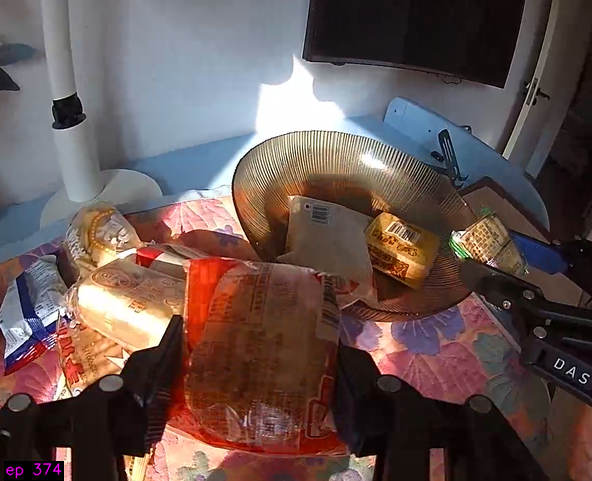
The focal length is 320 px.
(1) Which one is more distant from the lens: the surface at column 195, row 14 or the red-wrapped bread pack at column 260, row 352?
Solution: surface at column 195, row 14
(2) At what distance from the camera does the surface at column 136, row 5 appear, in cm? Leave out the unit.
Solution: 28.3
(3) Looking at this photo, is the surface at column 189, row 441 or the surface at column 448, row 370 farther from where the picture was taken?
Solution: surface at column 448, row 370
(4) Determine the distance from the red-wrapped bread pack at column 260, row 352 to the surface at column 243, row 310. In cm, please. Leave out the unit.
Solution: 1.5
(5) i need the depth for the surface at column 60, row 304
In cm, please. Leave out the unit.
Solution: 18.9
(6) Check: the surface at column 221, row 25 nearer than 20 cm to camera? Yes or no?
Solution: No
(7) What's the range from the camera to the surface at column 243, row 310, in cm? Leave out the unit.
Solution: 9.8
